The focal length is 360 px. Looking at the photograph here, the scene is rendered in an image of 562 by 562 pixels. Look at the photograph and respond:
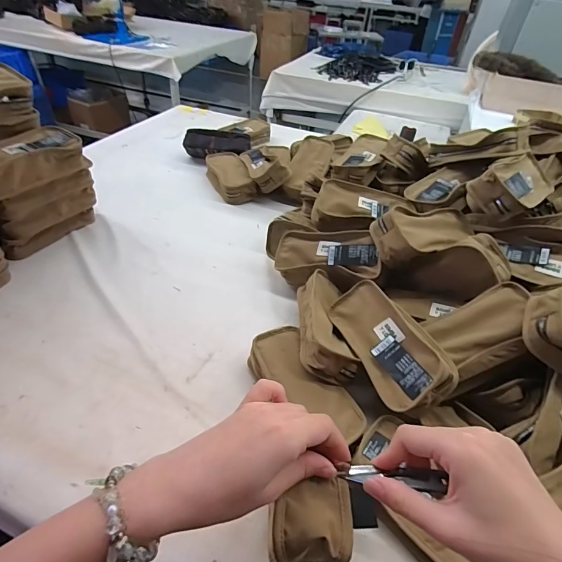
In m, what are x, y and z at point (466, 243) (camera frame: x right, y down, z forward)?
(0.265, -0.053, 0.509)

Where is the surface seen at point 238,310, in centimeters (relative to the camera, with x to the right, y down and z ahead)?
(-7.4, 5.2, 61.4)

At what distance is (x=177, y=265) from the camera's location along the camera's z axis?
0.686 metres

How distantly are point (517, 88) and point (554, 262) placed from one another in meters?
1.075

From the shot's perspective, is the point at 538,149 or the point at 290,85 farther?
the point at 290,85

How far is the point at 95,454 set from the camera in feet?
1.416

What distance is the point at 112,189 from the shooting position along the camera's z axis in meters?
0.843

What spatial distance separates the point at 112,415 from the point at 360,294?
37.9 centimetres

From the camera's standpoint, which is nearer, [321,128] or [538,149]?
[538,149]

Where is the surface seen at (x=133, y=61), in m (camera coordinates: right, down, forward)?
(-0.911, -1.357, 2.167)

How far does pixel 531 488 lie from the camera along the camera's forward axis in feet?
0.696

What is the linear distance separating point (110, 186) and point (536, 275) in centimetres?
89.0

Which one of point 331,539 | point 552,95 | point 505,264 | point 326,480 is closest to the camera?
point 331,539

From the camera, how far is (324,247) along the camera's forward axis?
0.614 meters

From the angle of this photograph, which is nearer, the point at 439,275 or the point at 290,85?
the point at 439,275

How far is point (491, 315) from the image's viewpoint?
469 millimetres

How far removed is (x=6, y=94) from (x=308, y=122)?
1823 mm

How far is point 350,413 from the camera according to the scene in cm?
44.5

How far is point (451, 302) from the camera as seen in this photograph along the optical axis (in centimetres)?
54.9

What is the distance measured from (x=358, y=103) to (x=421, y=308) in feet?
5.463

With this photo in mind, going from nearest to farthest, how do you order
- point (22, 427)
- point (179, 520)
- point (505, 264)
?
point (179, 520) < point (22, 427) < point (505, 264)

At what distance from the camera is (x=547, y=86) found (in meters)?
1.210

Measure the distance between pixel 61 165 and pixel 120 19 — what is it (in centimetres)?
228.2
